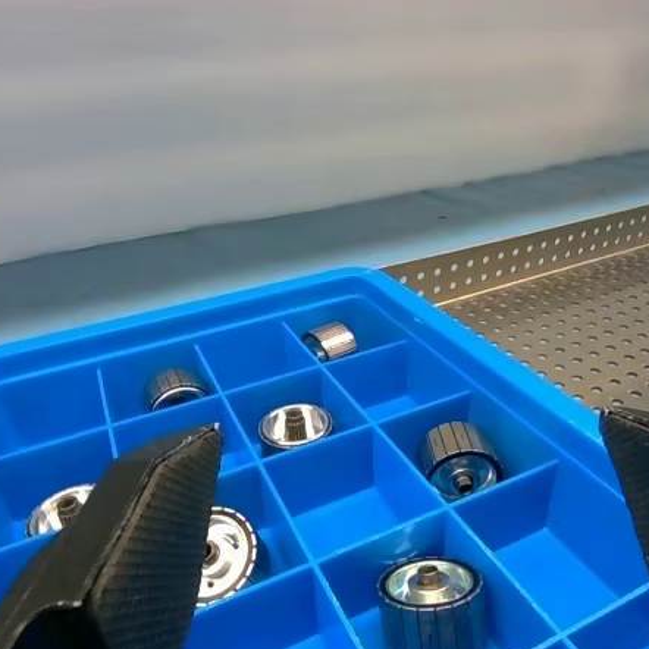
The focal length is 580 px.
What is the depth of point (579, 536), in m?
0.217
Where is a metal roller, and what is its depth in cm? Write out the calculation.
Pixel: (435, 630)
Edges: (381, 617), (485, 610)
Size in pixels = sqrt((485 - 381)^2 + (617 - 610)^2) = 104 px
Actual size ≈ 3.2 cm
Distance from the camera = focal length * actual size / size in pixels = 580 * 3.2 / 104 = 17.8 cm
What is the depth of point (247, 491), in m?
0.226
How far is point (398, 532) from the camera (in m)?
0.194
